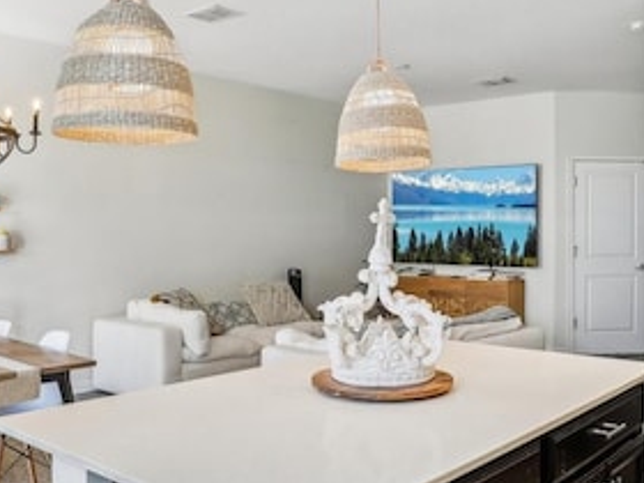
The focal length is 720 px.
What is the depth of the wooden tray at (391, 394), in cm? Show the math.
Opposite edges: (312, 386), (453, 387)
Real size ≈ 39.6 cm
Size in the image = √((453 - 312)² + (387 - 386)²) = 141 px
Distance = focal length · real size / size in the image = 720 · 39.6 / 141 = 202.2 cm
